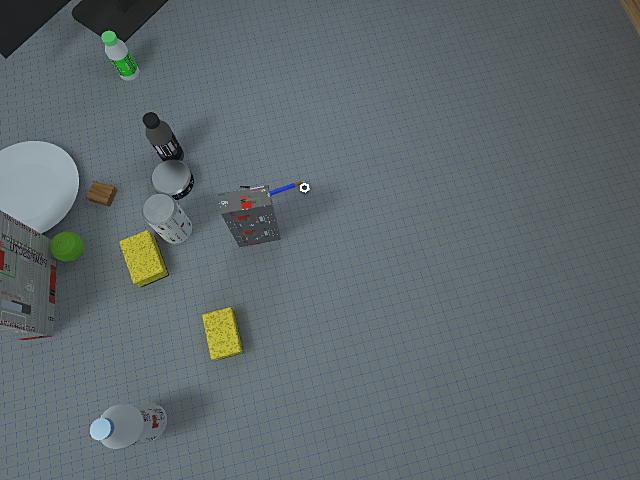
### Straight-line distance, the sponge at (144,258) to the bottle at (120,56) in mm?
approximately 461 mm

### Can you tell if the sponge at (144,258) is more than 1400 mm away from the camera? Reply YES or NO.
NO

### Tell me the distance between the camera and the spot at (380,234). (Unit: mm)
approximately 1006 mm

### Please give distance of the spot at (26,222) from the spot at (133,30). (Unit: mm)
approximately 522 mm

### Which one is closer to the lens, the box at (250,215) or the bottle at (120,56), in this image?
the box

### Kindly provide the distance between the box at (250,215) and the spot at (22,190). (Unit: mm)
approximately 558 mm

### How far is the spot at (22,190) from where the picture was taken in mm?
approximately 1034 mm

